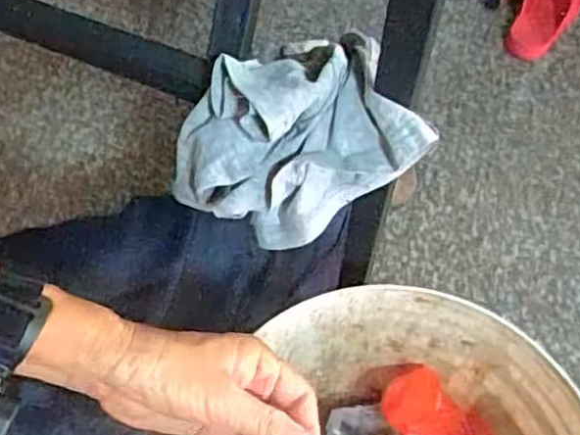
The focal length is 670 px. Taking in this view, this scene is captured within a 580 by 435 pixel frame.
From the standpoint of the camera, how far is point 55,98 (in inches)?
41.89

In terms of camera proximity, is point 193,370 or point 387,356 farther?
point 387,356

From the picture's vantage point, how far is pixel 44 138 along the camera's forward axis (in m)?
1.019

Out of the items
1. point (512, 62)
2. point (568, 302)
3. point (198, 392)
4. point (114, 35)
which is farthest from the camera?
point (512, 62)

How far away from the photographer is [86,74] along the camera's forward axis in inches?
42.89

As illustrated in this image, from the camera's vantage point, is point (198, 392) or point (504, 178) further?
point (504, 178)

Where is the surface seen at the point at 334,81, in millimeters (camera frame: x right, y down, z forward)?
(28, -85, 415)

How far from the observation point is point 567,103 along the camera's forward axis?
1.017 meters

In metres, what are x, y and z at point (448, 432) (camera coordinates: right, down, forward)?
(0.144, 0.196, 0.613)

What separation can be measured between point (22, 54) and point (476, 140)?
74.9 cm

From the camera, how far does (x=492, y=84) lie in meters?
1.033

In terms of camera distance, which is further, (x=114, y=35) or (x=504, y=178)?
(x=504, y=178)

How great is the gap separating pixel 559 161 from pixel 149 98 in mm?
623

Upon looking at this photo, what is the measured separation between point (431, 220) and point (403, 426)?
0.388 m

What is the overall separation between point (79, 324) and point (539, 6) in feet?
3.101

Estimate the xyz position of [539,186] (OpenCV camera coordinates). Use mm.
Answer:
(354, -44, 946)

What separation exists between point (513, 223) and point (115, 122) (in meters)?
0.609

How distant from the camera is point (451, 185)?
960 millimetres

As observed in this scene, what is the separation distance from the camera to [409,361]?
0.620 metres

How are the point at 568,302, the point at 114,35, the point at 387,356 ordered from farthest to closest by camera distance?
the point at 568,302 → the point at 387,356 → the point at 114,35

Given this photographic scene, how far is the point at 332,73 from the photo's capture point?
0.412 metres

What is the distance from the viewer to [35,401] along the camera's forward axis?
14.86 inches

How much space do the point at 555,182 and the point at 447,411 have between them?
475 mm
